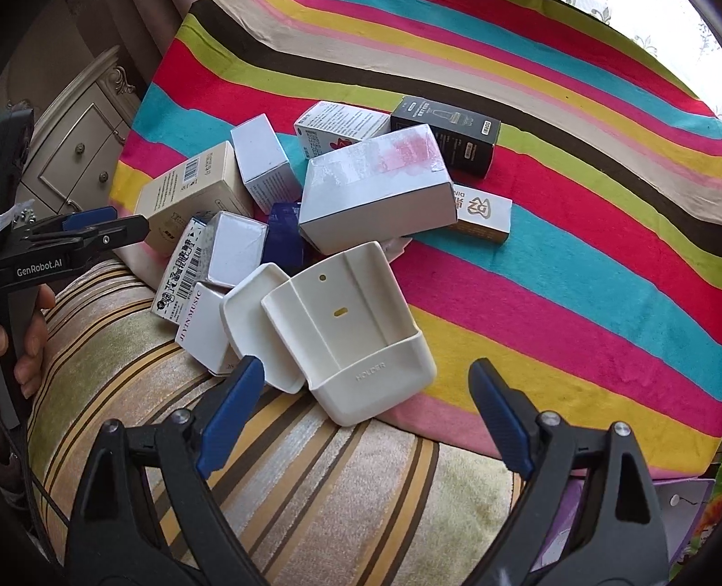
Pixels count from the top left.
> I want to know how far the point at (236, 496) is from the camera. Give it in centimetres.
9.2 centimetres.
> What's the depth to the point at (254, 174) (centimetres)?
17.4 centimetres.
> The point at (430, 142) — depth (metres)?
0.145 metres.
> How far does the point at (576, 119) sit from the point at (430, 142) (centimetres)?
27.1 centimetres.
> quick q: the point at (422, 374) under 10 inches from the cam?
Yes.
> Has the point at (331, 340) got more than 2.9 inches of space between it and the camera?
Yes.
